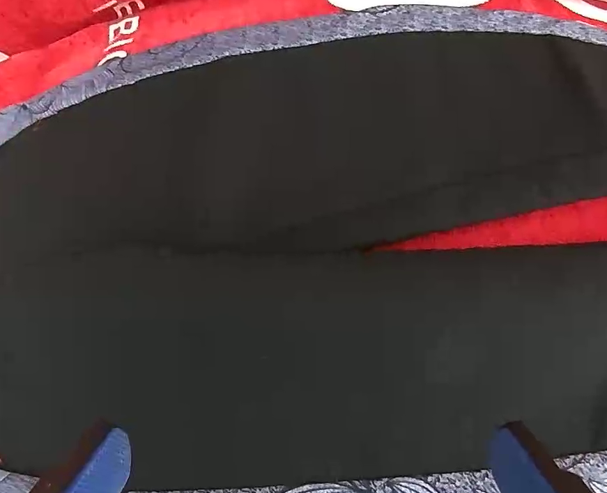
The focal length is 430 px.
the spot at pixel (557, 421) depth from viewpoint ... 17 centimetres
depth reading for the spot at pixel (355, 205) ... 22 centimetres
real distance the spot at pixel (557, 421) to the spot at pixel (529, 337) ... 5 centimetres
